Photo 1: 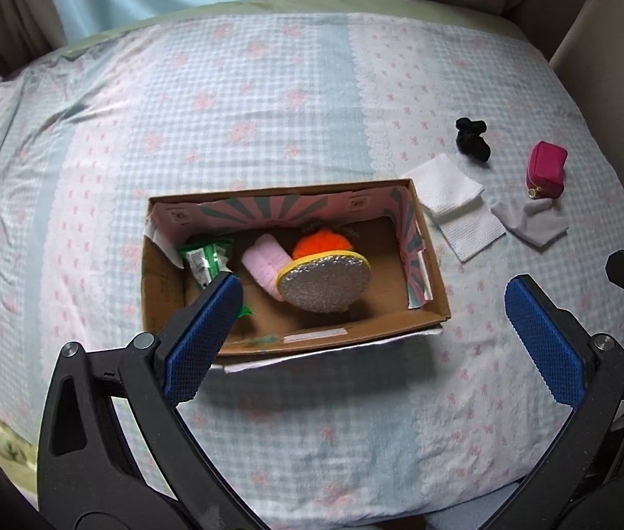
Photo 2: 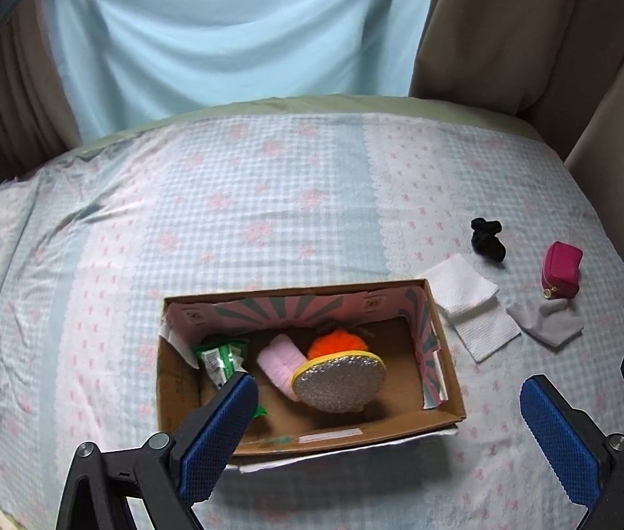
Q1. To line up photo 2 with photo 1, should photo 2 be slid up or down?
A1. Up.

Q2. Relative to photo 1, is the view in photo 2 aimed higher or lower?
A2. Higher.

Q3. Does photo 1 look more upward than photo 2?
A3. No.

